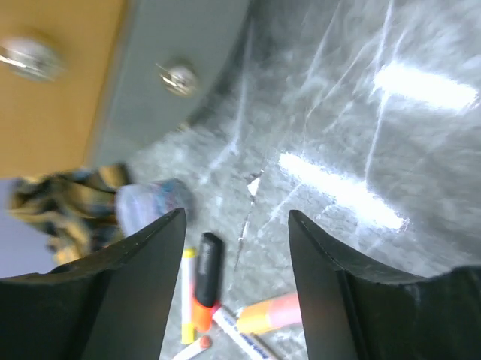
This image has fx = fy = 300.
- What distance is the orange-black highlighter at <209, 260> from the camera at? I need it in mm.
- I'd say 279 mm.
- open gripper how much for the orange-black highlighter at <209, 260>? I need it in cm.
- Maybe 2.6 cm.
